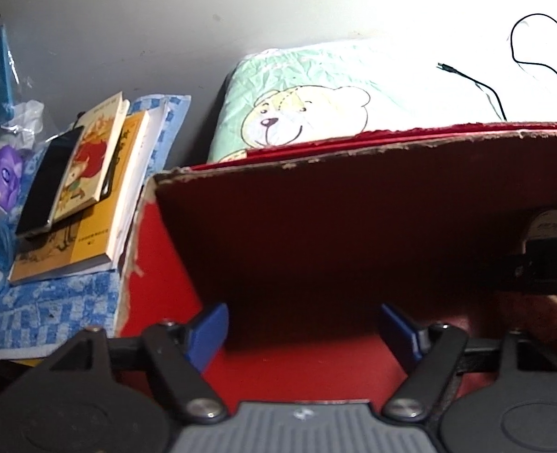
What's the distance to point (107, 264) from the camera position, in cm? 31.4 cm.
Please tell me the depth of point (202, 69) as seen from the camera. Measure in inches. 21.1 in.
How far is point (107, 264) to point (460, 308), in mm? 317 mm.
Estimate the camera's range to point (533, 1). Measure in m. 0.368 m.
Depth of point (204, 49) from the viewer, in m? 0.507 m.
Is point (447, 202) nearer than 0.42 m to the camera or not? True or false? True.
